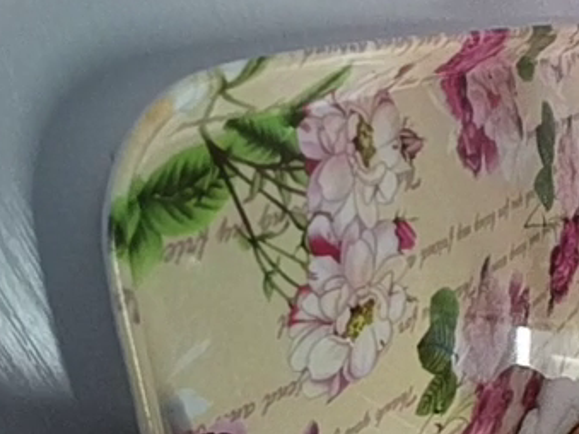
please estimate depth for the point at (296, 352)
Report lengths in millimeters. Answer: Depth: 117 millimeters.
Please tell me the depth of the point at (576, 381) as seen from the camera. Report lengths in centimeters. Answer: Depth: 20.0 centimeters.
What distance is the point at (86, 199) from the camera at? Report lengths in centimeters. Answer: Maybe 8.4 centimeters.
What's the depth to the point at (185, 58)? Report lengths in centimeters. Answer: Somewhere near 9.4 centimeters.
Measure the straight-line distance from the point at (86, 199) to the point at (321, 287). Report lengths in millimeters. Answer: Straight line: 55 millimeters.
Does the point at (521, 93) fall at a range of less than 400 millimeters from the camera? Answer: yes
